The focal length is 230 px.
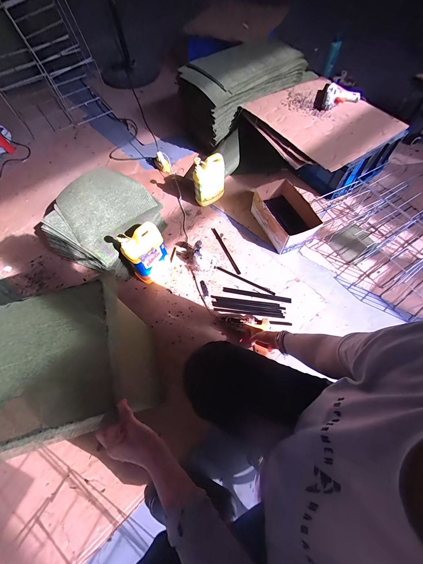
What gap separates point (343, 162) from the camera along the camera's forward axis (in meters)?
0.966

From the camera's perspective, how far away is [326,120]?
3.510 feet

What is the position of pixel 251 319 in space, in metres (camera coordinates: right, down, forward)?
(0.145, 0.136, 0.837)

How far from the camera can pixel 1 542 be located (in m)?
0.628

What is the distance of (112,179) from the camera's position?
93.3 cm

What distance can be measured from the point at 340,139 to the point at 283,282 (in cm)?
69.8

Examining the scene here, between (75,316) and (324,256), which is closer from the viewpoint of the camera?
(75,316)

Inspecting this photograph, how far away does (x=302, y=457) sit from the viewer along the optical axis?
11.85 inches

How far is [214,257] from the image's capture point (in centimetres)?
100.6

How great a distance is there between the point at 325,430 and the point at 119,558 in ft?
2.558

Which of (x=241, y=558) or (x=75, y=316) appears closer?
(x=241, y=558)

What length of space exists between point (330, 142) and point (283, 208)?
33.0 cm

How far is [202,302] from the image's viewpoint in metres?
0.927

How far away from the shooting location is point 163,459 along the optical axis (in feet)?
1.193

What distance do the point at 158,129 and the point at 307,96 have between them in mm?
826

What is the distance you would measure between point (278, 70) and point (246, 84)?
0.159 meters

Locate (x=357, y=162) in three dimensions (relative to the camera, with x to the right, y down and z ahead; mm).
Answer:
(635, -518, 989)

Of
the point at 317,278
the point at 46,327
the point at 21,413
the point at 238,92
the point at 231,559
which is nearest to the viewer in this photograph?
the point at 231,559

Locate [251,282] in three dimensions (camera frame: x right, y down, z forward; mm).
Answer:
(166, 3, 958)

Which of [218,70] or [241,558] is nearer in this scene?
[241,558]

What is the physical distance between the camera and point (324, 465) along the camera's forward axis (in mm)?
272

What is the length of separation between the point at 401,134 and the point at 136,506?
5.784ft

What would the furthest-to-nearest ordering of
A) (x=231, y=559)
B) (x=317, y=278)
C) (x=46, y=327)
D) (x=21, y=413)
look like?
(x=317, y=278) → (x=46, y=327) → (x=21, y=413) → (x=231, y=559)
